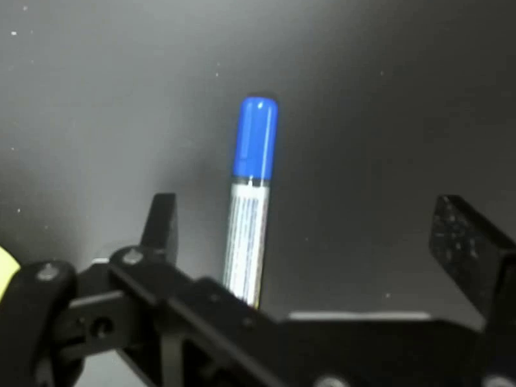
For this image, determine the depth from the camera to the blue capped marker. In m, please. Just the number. 0.215
